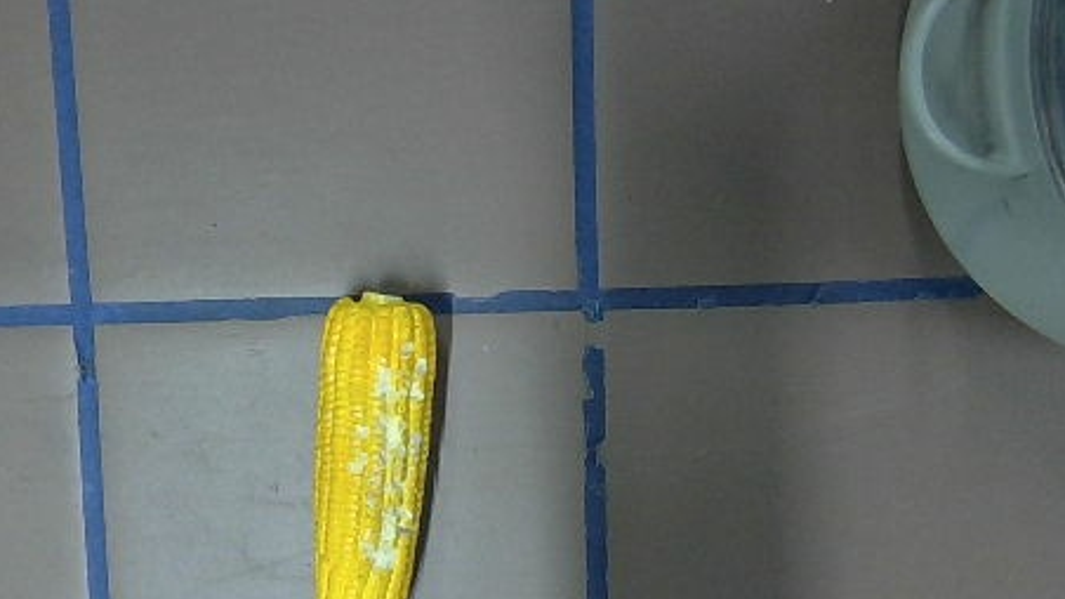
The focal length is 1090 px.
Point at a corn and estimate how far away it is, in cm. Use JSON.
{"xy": [371, 477], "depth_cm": 46.7}
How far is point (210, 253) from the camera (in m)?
0.508
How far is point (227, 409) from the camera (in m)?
0.515
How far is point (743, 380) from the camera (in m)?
0.505
